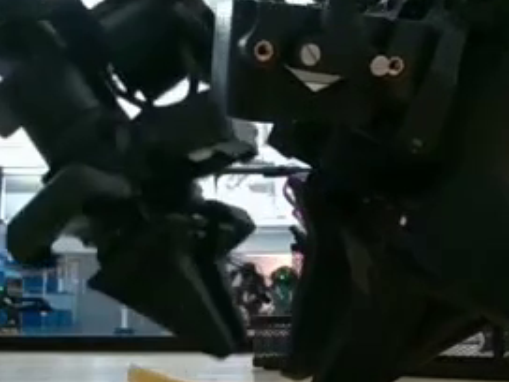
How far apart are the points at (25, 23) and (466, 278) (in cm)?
34.1
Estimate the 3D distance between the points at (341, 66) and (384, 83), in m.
0.012
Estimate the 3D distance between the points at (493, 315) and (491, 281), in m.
0.007
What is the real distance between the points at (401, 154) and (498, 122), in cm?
3.1
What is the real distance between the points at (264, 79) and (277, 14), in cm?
1.7
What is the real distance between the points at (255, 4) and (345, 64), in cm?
2.7
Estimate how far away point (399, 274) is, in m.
0.164
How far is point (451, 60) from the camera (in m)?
0.171
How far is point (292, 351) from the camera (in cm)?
23.5
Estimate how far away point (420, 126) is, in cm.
17.3
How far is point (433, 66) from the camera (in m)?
0.168
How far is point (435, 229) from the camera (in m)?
0.136
